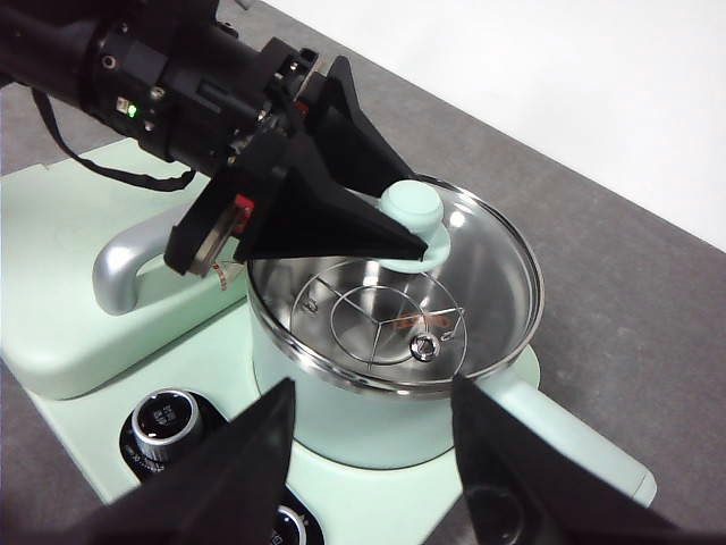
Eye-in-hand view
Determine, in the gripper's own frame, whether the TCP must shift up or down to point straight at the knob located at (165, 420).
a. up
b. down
b.
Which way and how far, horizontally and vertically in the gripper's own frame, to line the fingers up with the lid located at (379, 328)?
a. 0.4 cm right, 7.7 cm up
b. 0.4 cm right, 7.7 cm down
b.
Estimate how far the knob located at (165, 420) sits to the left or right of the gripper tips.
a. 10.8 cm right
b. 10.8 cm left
b.
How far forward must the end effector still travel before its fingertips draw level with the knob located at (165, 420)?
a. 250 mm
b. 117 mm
b.
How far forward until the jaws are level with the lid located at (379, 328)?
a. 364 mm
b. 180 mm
b.
